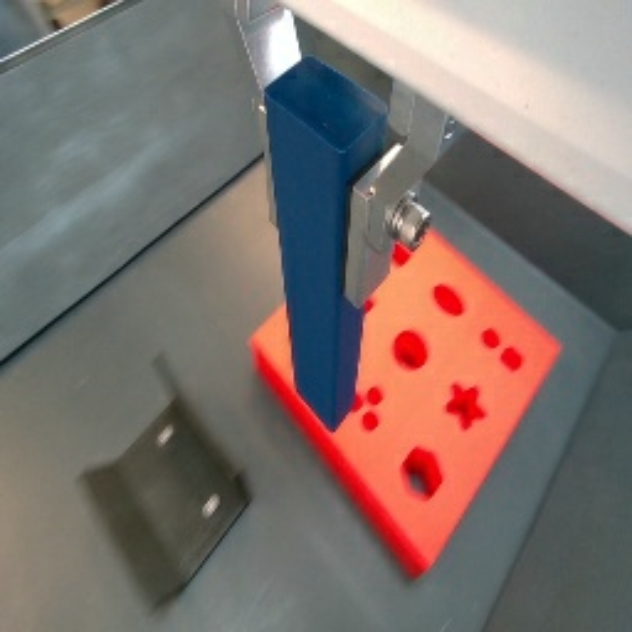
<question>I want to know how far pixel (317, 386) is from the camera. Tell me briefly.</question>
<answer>19.8 cm, roughly.</answer>
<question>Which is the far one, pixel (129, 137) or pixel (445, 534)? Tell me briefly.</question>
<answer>It's pixel (129, 137).</answer>
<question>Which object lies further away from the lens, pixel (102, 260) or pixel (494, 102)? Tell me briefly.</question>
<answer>My answer is pixel (102, 260).</answer>
